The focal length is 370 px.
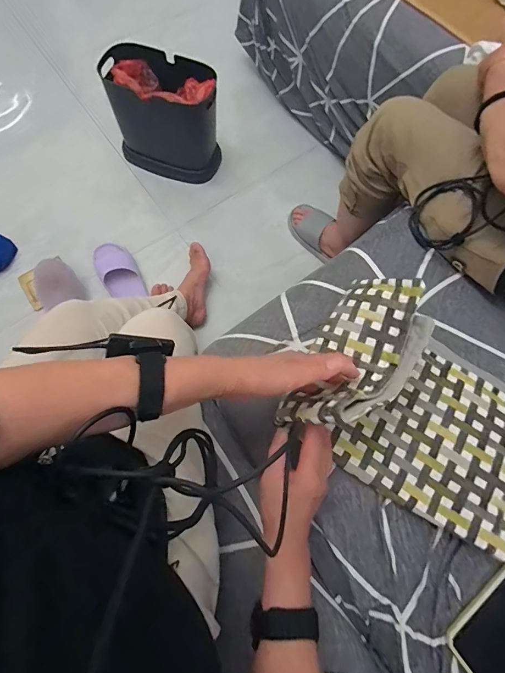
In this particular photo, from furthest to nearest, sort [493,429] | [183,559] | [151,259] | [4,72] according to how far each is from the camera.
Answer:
[4,72]
[151,259]
[493,429]
[183,559]

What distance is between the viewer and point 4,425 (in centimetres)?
27.2

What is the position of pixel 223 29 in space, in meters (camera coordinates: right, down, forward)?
(-0.118, -1.189, 1.319)

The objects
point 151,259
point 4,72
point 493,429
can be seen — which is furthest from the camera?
point 4,72

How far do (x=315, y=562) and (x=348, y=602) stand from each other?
0.200 ft

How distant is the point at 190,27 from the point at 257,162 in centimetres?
70.3

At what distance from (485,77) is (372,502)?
0.650 meters

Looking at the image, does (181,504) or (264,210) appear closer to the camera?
(181,504)

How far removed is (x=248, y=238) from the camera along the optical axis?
108.9 centimetres

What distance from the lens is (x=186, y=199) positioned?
44.05 inches

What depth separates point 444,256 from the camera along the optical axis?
61.2 cm

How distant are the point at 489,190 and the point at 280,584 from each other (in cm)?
59.6

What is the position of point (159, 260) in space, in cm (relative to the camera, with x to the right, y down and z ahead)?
(-27.1, -22.6, 103.8)

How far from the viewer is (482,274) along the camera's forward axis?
1.857ft

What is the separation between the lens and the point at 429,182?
0.618 m

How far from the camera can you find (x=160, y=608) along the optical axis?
359mm

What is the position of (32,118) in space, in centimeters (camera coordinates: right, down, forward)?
(-98.6, -97.9, 151.9)

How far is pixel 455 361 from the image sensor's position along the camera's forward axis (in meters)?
0.545

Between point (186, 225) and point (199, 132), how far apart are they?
27.2cm

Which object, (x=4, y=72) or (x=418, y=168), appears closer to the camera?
(x=418, y=168)

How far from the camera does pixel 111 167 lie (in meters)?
1.151

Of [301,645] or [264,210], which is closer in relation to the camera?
[301,645]

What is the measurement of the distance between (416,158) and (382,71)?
39.4cm
